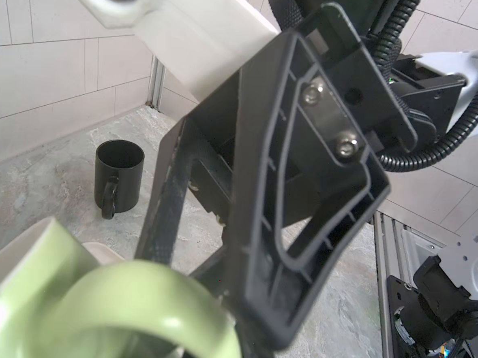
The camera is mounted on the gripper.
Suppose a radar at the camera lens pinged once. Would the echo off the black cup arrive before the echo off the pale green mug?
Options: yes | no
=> no
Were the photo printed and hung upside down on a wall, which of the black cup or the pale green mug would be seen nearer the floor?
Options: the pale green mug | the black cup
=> the black cup
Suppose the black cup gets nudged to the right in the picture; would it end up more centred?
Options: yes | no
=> yes
